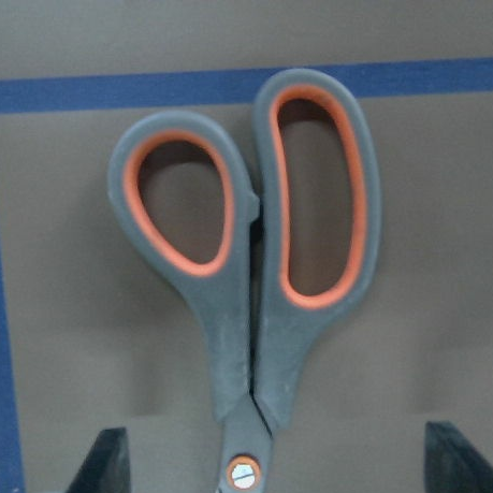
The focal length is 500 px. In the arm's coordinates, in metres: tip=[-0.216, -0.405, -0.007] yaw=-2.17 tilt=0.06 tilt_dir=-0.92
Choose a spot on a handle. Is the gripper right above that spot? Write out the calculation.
Handle: at (294, 317)
Going straight down, the gripper lands at: (273, 439)
Gap right in the image ≈ 0.006 m
Gap up in the image ≈ 0.041 m
Image right, in the arm's axes = (cos(yaw), sin(yaw)) = (cos(-2.17), sin(-2.17)) = (-0.564, -0.826)
Image up, in the arm's axes = (-sin(yaw), cos(yaw)) = (0.826, -0.564)
Move = gap right × image right + gap up × image up = 0.006 × (-0.564, -0.826) + 0.041 × (0.826, -0.564) = (0.030, -0.028) m
Goal = tip + move = (-0.216, -0.405) + (0.030, -0.028) = (-0.186, -0.433) m
Length of the move = √(0.030² + (-0.028)²) = 0.041 m
Lined up (within 0.02 m)? 0.041 ≥ 0.02, so no
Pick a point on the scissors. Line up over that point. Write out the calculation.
Scissors: at (254, 389)
Going straight down, the gripper lands at: (273, 439)
Gap right in the image ≈ -0.006 m
Gap up in the image ≈ 0.019 m
Image right, in the arm's axes = (cos(yaw), sin(yaw)) = (cos(-2.17), sin(-2.17)) = (-0.564, -0.826)
Image up, in the arm's axes = (-sin(yaw), cos(yaw)) = (0.826, -0.564)
Move = gap right × image right + gap up × image up = -0.006 × (-0.564, -0.826) + 0.019 × (0.826, -0.564) = (0.019, -0.006) m
Goal = tip + move = (-0.216, -0.405) + (0.019, -0.006) = (-0.197, -0.411) m
Length of the move = √(0.019² + (-0.006)²) = 0.01992 m
Lined up before moving (within 0.02 m)? 0.01992 < 0.02, so yes
